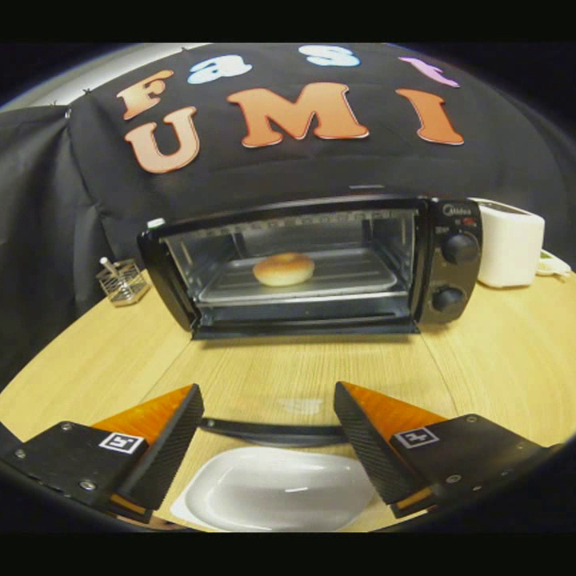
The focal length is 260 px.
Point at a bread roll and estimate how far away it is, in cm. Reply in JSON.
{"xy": [286, 269], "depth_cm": 31.9}
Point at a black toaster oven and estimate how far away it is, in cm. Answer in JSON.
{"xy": [389, 246], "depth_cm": 31.7}
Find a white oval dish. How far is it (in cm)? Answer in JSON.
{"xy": [264, 489], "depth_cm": 15.1}
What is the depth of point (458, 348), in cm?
23.5
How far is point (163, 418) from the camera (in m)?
0.105
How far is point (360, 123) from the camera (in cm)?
52.7
